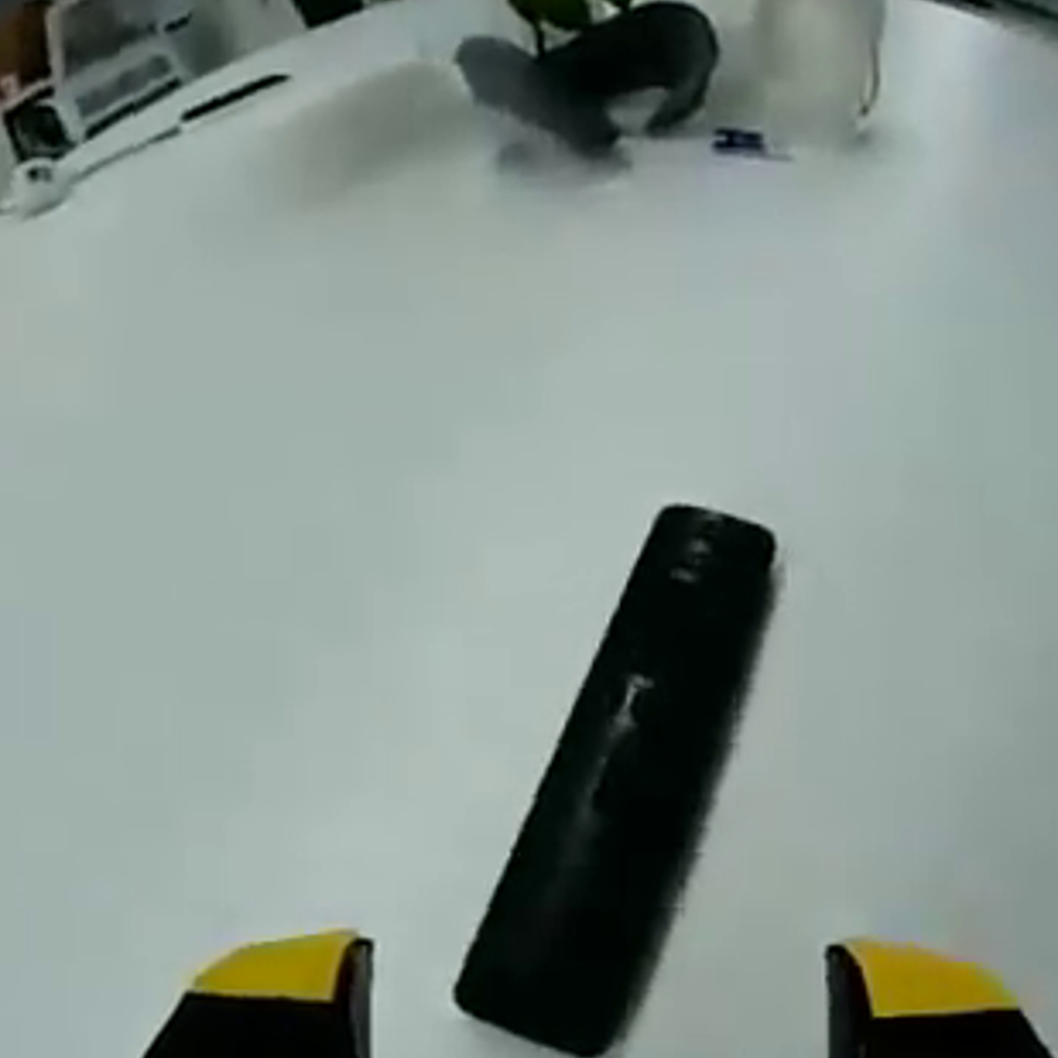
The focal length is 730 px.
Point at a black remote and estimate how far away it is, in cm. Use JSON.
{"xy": [576, 919], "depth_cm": 15.5}
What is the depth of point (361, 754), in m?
0.192
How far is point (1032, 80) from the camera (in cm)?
60.5
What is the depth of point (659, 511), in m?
0.238
